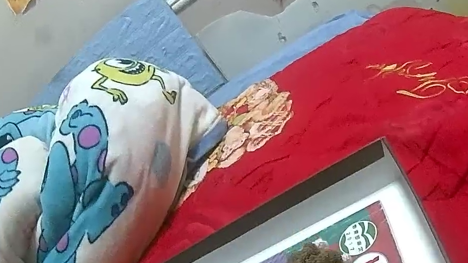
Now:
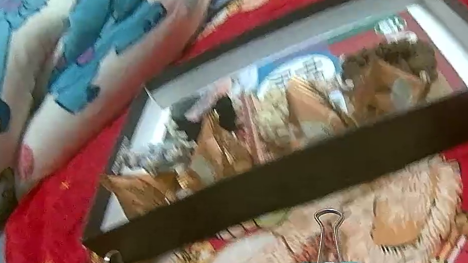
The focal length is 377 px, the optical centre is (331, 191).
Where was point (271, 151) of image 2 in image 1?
out of view
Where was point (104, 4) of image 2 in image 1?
[68, 186]
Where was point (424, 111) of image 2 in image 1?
out of view
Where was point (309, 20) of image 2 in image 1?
[266, 227]
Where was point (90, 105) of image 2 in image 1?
out of view
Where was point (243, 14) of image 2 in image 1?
[220, 175]
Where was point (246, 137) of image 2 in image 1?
out of view
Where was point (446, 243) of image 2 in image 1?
out of view
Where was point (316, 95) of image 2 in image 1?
out of view
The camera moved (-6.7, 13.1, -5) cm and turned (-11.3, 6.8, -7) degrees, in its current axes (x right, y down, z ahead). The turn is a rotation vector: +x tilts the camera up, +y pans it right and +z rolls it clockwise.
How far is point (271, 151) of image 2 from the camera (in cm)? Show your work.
In image 1: out of view, so can't triangulate
Depth by eye ~ 26.4 cm
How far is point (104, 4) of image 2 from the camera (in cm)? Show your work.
In image 1: (68, 186)
Lens distortion: too large to triangulate
Depth by eye ~ 39.6 cm
